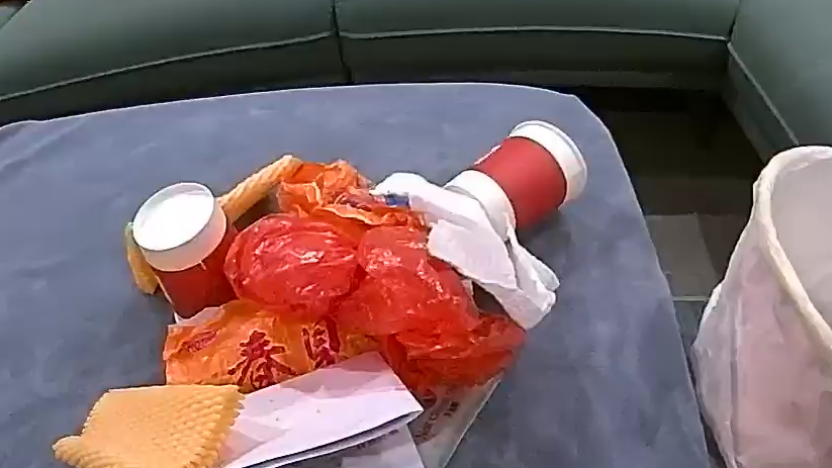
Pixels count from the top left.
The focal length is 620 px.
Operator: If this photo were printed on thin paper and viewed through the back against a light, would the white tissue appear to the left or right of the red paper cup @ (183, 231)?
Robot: Left
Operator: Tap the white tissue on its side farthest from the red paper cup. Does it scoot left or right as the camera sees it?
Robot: Left
